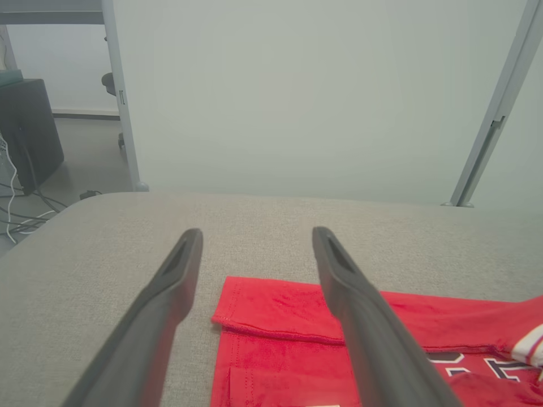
The camera's distance to the spot at pixel (x=90, y=59) comes out to two hundred fifty-two centimetres.
The 3D distance between the spot at pixel (x=90, y=59) and the spot at pixel (x=523, y=16) comes to three hundred eight centimetres.
Of the spot at pixel (x=65, y=134) and the spot at pixel (x=377, y=311), the lower depth value goes to the spot at pixel (x=377, y=311).
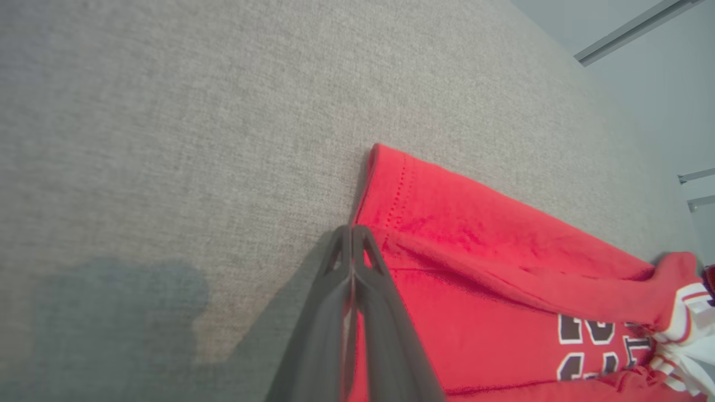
The camera's distance to the spot at pixel (x=309, y=248) comes out to ten centimetres.
The 3D distance between the spot at pixel (x=271, y=62) and the spot at pixel (x=93, y=117) comes to six centimetres.
Of the spot at pixel (x=415, y=211) and the spot at pixel (x=191, y=89), the lower depth value goes to the spot at pixel (x=191, y=89).
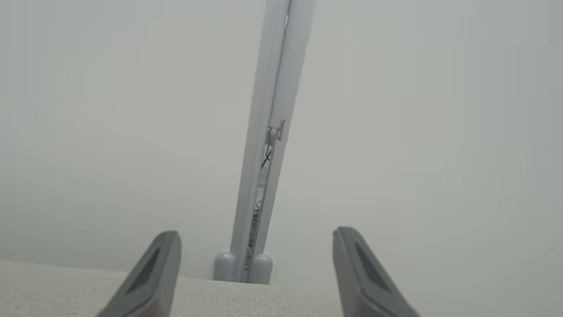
The camera's distance to the spot at pixel (x=69, y=187) comes out to sixty-three centimetres.
The 3D distance between the spot at pixel (x=69, y=187) and the spot at pixel (x=156, y=70) comes to twenty-five centimetres.
Of the spot at pixel (x=547, y=177) and the spot at pixel (x=156, y=70), the lower depth value goes to the spot at pixel (x=156, y=70).
